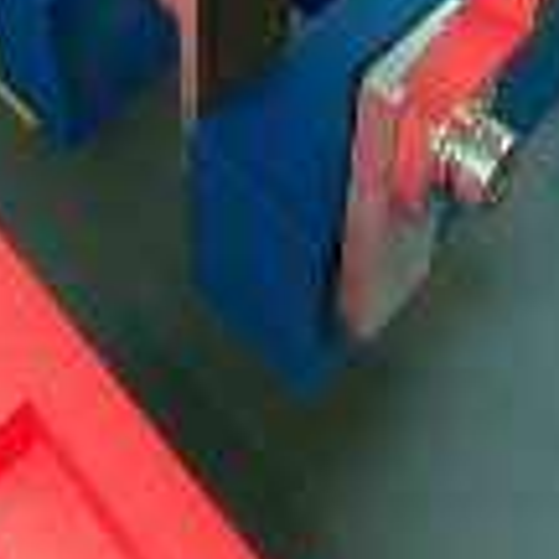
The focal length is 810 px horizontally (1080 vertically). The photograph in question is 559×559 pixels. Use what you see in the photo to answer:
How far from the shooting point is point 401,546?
191 millimetres

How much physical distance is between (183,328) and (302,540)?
56 mm

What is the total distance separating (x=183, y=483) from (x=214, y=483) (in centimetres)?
6.2

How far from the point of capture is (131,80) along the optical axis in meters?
0.207

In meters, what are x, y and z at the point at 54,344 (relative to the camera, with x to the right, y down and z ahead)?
(-0.042, 0.009, 0.148)

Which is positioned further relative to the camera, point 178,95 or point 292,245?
point 178,95

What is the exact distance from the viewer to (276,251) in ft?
0.498

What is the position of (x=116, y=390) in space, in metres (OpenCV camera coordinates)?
(-0.029, 0.015, 0.144)

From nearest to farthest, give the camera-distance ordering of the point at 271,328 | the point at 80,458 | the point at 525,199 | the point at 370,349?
the point at 80,458 → the point at 271,328 → the point at 370,349 → the point at 525,199

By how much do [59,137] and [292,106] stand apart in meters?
0.069

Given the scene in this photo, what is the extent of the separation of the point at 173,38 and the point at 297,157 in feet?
0.237

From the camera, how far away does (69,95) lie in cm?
19.2

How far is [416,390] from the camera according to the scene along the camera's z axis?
0.701 ft

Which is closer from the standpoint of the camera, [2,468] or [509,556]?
[2,468]

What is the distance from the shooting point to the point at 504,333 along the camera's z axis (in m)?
0.225

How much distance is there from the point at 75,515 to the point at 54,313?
0.029 m

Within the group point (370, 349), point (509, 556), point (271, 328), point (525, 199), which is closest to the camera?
point (271, 328)

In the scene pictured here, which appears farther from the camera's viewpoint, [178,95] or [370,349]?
[178,95]

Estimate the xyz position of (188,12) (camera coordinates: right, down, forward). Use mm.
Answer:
(-17, -36, 151)

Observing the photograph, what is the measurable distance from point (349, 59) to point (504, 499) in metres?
0.090

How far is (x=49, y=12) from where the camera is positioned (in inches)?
7.06

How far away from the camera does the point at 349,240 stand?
13.8 centimetres

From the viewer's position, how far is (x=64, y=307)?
221 mm
